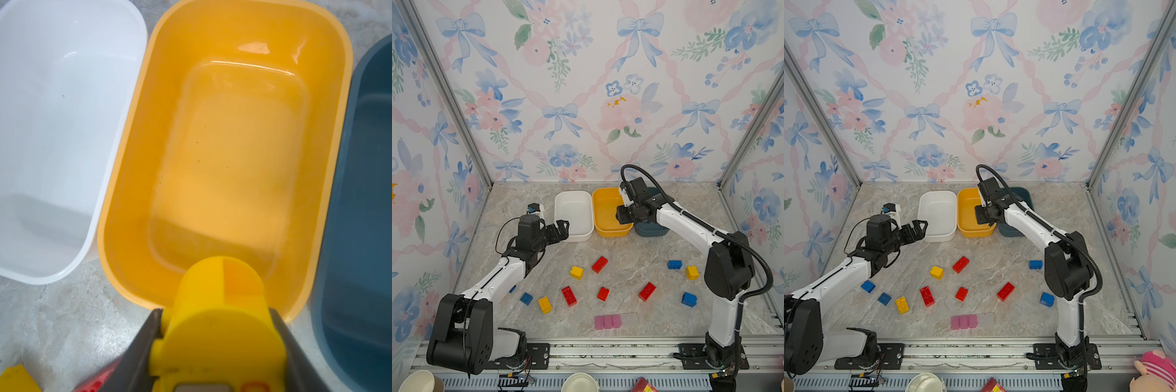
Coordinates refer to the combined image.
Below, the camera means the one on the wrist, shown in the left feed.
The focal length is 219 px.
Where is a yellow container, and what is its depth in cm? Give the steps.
Location: (120, 170)
Endpoints: (122, 137), (333, 176)
Apparent span = sqrt((333 - 122)^2 + (176 - 137)^2) = 215 px
Actual span: about 16.3 cm
Depth = focal length * actual span / apparent span = 219 * 16.3 / 215 = 16.6 cm
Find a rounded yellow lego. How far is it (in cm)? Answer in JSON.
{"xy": [219, 305], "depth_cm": 6.5}
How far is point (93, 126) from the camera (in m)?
0.26
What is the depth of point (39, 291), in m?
0.24
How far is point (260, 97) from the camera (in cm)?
23.3
